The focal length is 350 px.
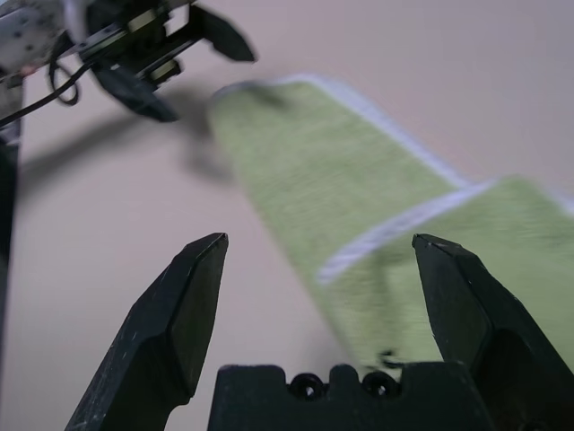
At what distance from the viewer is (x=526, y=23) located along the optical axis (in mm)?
333

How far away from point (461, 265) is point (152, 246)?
21.1cm

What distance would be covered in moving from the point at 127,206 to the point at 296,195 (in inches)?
5.51

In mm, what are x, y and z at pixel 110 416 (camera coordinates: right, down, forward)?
(-30, 35, 61)

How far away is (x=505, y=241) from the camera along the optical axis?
195 mm

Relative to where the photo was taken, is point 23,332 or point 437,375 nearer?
point 437,375

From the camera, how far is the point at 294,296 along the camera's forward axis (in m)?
0.203

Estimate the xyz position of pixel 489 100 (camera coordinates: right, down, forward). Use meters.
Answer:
(0.163, -0.092, 0.276)

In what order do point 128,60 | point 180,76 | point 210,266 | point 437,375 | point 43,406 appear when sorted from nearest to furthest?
point 437,375 → point 210,266 → point 43,406 → point 128,60 → point 180,76

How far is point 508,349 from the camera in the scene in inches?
2.87

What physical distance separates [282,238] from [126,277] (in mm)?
110

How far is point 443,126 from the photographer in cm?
26.7

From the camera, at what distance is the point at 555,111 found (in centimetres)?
25.4

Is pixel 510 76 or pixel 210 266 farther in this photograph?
pixel 510 76

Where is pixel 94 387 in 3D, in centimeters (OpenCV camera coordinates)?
(-3.5, 3.2, 6.5)

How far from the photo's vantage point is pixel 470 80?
11.64 inches

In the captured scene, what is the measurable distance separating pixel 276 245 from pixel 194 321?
0.140 metres

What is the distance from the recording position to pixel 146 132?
0.348m

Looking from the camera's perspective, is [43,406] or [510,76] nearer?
[43,406]

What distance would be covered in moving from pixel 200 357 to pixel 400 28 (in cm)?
39.8

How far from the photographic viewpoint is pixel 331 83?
1.097ft

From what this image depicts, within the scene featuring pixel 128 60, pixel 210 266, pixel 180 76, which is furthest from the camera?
pixel 180 76

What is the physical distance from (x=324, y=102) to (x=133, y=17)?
16.6 cm
